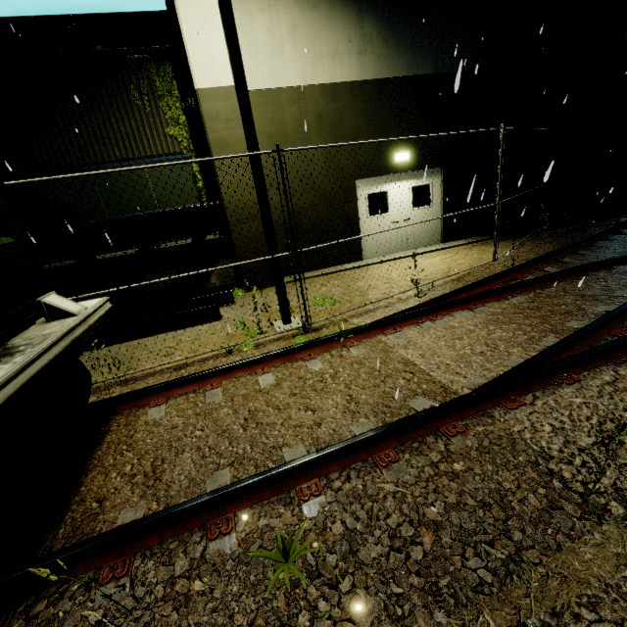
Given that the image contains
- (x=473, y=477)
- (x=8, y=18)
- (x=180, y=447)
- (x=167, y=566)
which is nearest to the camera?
(x=167, y=566)

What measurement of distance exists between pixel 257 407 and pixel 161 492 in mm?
1270

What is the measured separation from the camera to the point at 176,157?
31.7ft

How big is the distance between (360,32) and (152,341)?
9.45 metres

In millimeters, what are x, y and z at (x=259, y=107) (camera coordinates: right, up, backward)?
(-1431, 5427, -8250)

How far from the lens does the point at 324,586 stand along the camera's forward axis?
79.3 inches

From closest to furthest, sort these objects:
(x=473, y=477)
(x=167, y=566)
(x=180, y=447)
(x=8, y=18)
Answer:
(x=167, y=566) → (x=473, y=477) → (x=180, y=447) → (x=8, y=18)

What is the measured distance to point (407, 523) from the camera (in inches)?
89.7

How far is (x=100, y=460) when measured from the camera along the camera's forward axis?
331 centimetres

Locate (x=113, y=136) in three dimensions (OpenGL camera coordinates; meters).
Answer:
(-5.76, 5.09, -9.02)

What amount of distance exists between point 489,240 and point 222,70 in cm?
942

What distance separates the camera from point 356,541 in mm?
2219

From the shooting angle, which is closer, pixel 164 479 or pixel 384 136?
pixel 164 479

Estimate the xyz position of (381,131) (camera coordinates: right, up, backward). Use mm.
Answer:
(2011, 5367, -9258)

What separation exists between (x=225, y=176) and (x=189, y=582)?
8173mm

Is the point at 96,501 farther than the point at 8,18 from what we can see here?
No

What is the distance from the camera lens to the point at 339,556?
84.2 inches

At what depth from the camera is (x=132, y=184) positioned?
31.5ft

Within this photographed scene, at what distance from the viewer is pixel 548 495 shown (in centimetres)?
236

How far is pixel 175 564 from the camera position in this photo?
2.18m

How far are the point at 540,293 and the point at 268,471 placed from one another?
5.58 metres

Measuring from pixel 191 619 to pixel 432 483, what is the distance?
188 cm

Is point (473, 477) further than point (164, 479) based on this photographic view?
No
